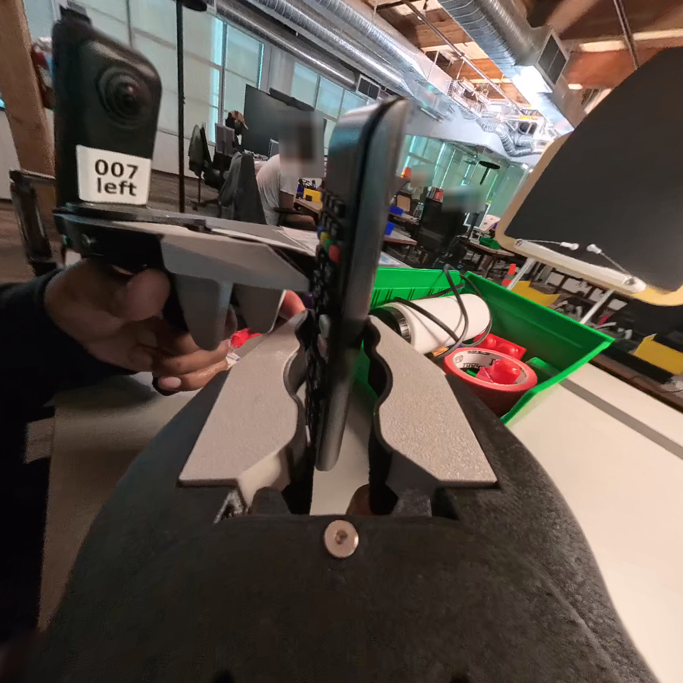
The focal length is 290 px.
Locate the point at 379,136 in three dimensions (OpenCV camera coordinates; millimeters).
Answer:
(11, -59, 83)

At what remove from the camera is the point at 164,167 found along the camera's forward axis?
15.991ft

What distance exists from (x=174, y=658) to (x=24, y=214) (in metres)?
0.626

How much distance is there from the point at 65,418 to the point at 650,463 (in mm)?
564

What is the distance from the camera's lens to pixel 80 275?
16.3cm

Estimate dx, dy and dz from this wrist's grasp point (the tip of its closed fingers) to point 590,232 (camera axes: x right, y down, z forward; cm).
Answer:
(43.7, -17.6, 34.6)

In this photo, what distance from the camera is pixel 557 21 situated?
3.399 m

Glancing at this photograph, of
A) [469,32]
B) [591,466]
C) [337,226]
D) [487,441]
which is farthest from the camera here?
[469,32]

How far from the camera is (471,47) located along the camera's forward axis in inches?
162.46

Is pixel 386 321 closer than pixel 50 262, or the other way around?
pixel 386 321

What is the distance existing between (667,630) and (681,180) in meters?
0.585

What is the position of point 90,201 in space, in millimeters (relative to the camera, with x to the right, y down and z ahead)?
(-151, -84, 173)

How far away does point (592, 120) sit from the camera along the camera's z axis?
20.94 inches

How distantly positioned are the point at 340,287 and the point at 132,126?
17.0cm

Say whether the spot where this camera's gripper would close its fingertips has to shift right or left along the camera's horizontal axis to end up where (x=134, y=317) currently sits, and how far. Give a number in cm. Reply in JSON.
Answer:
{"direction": "left", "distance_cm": 10.0}

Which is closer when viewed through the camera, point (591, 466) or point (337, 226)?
point (337, 226)

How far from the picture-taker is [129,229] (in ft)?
0.393

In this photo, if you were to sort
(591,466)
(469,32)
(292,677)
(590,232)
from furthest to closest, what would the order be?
1. (469,32)
2. (590,232)
3. (591,466)
4. (292,677)

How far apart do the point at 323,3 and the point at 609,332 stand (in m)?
5.055

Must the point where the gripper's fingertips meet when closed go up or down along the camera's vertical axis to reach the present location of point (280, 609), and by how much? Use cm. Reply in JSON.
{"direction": "down", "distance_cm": 5.5}

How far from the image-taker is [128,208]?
0.559 feet

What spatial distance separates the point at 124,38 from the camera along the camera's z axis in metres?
4.066

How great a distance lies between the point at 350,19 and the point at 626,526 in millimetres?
5870

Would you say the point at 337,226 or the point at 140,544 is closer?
the point at 140,544

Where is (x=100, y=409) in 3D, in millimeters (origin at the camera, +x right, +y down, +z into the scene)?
(-172, 48, 205)

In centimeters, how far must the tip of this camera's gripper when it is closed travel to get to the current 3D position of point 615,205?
60.9

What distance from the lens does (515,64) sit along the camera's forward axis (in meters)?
3.258
